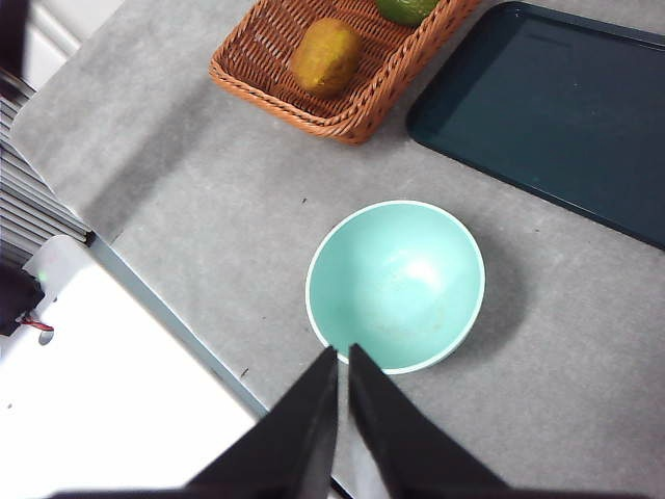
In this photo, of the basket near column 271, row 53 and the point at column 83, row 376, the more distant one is the basket near column 271, row 53.
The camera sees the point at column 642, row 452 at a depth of 26.8 centimeters.
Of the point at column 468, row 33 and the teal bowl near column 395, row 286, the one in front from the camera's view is the teal bowl near column 395, row 286.
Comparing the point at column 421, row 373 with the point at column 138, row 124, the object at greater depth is the point at column 138, row 124.
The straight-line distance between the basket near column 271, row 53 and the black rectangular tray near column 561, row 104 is 28.6 centimeters.
